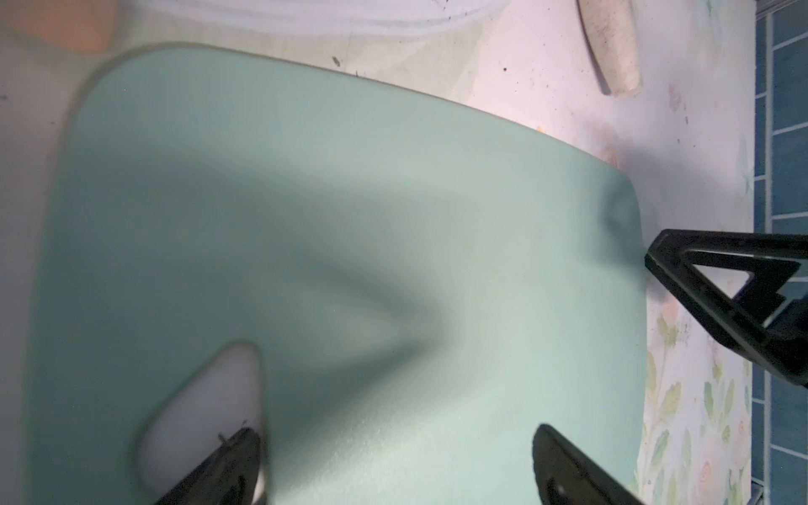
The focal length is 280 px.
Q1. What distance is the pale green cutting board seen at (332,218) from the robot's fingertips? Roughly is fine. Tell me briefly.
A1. About 3 in from the pale green cutting board seen at (332,218).

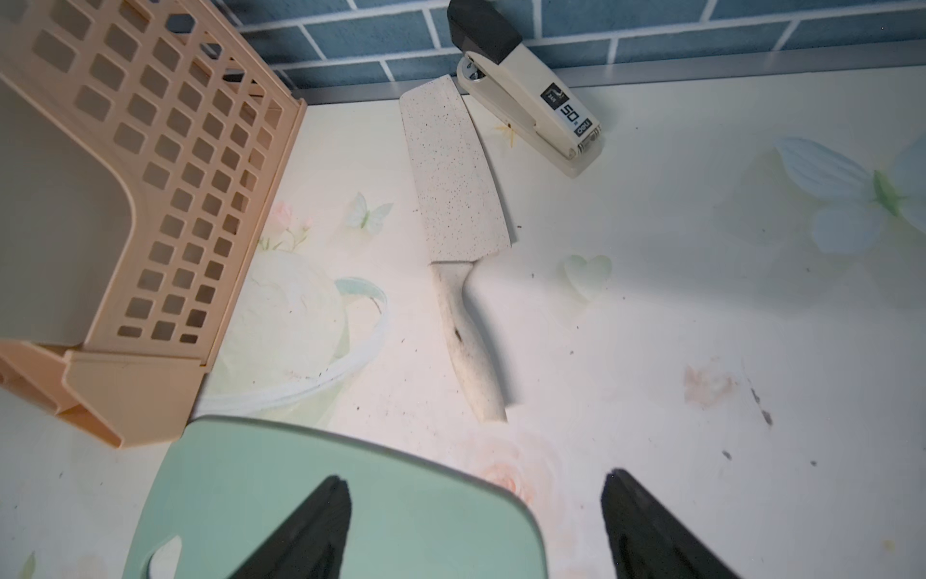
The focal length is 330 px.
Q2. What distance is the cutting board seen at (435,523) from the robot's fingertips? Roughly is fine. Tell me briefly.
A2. About 7 in from the cutting board seen at (435,523).

